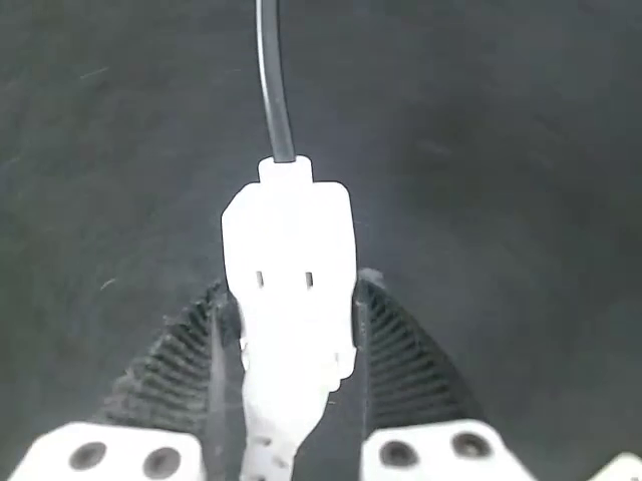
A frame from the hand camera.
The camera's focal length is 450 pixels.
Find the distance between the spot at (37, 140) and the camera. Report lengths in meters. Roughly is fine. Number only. 0.19
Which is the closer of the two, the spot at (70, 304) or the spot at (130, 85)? spot at (130, 85)
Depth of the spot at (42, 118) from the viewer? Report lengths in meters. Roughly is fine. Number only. 0.19
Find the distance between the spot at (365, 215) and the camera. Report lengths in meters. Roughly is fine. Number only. 0.21
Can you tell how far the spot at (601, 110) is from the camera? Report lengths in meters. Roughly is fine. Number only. 0.19
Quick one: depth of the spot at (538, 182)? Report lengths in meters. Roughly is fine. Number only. 0.20
